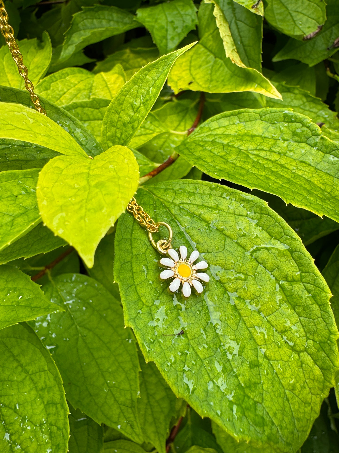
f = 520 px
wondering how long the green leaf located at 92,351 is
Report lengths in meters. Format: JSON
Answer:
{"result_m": 0.050}
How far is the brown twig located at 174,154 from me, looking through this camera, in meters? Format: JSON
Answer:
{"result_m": 0.155}
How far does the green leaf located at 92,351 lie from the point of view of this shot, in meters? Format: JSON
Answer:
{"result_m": 0.143}
